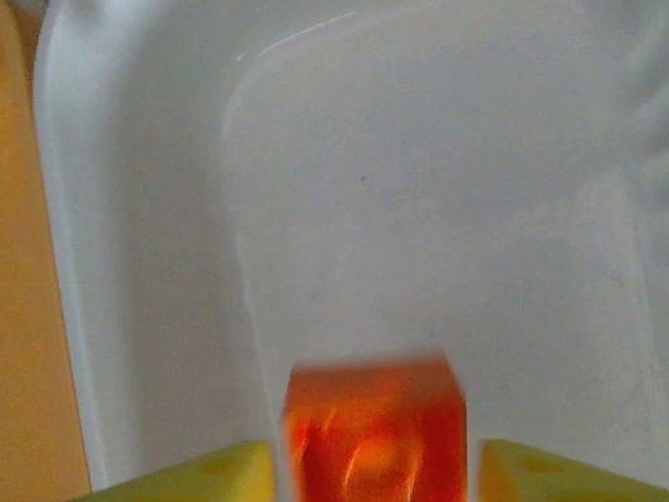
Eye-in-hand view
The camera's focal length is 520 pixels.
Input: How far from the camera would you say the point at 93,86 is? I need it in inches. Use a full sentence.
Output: The depth of the point at 93,86 is 5.7 inches.
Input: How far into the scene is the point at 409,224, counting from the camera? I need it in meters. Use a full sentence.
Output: Relative to the camera, the point at 409,224 sits at a depth of 0.169 meters.
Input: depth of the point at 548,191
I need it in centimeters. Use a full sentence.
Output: From the lens, the point at 548,191 is about 15.4 centimeters away.
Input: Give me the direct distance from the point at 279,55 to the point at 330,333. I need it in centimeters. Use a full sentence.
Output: Going straight from the point at 279,55 to the point at 330,333 covers 9.7 centimeters.
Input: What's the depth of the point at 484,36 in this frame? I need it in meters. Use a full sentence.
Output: The point at 484,36 lies at roughly 0.162 meters from the camera.
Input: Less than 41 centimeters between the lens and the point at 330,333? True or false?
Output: true
